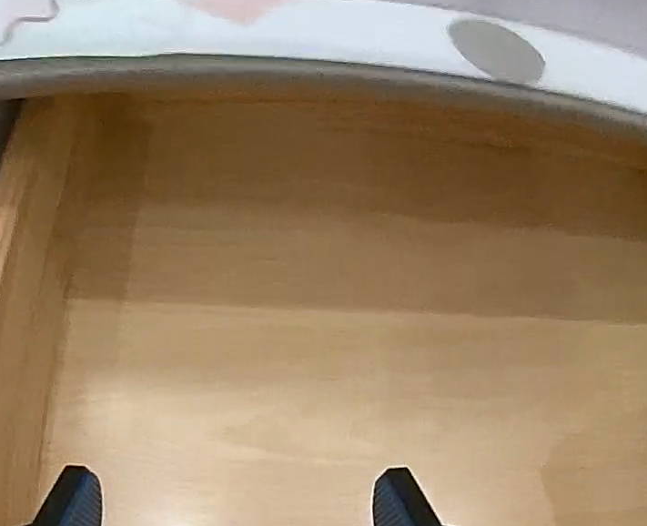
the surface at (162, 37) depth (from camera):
14.6cm.
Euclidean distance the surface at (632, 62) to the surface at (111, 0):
18.1cm.
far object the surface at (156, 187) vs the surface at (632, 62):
The surface at (156, 187).
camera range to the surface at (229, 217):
28.6cm.
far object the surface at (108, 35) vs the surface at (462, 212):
The surface at (462, 212).
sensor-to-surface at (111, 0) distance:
15.4cm.
